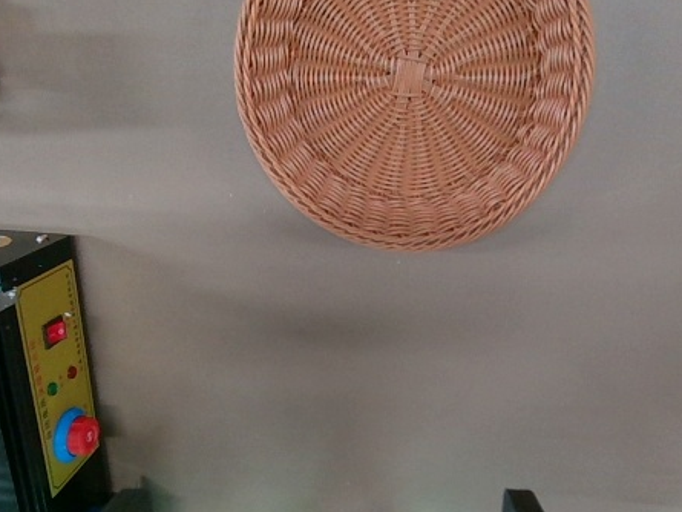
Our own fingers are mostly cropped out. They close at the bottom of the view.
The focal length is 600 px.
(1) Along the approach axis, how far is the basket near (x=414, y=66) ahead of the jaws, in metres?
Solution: approximately 0.395 metres
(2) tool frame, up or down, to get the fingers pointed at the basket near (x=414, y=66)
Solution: up
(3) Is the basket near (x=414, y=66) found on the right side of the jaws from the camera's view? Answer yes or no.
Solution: yes
